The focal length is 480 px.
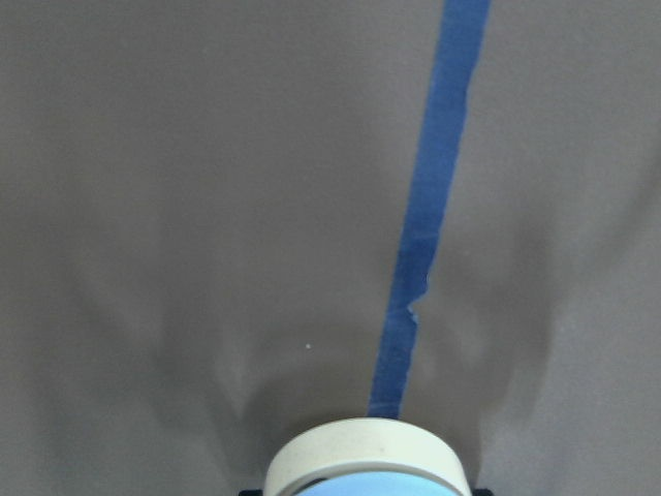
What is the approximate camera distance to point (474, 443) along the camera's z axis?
145mm

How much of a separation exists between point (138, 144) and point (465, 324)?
9.7 centimetres

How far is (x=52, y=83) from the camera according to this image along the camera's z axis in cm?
11.5

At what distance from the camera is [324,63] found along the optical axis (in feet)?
0.36

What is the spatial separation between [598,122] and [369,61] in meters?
0.06

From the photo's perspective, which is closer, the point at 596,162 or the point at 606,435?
the point at 596,162

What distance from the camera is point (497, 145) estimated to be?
0.11 m

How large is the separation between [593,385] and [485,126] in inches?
3.18

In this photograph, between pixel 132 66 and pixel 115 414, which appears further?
pixel 115 414

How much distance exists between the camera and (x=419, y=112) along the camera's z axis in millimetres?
112

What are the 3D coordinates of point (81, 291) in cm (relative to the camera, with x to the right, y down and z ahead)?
(-7.0, 1.2, 13.5)

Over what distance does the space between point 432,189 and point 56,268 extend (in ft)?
0.34

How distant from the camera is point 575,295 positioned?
0.13 m

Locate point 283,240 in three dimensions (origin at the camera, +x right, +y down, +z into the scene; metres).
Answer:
(-0.012, -0.003, 0.125)

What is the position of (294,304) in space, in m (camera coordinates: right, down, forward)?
(-0.010, 0.015, 0.132)

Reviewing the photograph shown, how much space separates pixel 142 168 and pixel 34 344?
0.219 ft

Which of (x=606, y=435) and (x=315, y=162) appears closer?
(x=315, y=162)

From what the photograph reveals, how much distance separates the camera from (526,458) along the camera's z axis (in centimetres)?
14.6

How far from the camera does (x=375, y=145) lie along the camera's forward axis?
0.378 ft

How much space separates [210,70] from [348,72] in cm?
3.2

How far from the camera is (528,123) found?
11.1 centimetres
